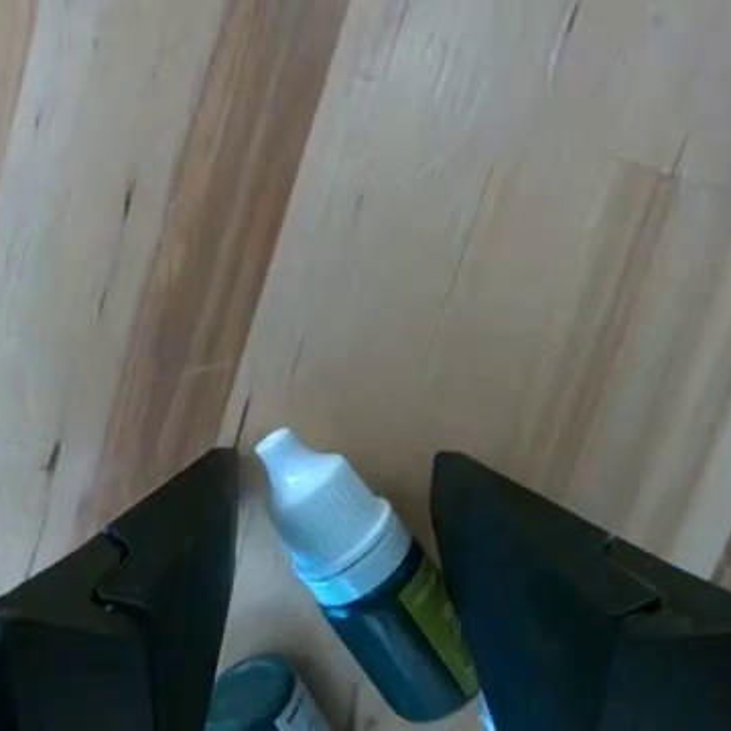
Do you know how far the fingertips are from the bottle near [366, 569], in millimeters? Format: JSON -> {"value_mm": 17}
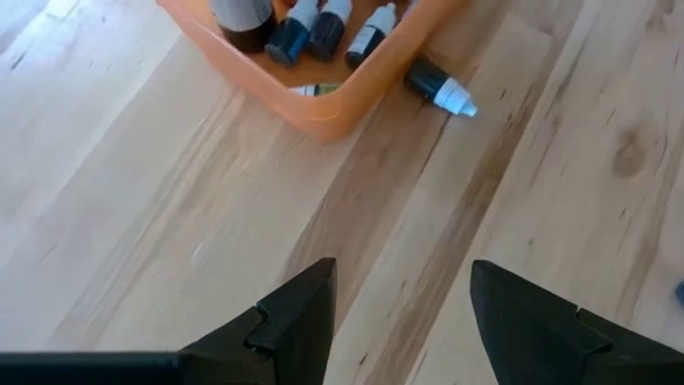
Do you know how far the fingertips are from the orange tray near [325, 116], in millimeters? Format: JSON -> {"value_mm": 111}
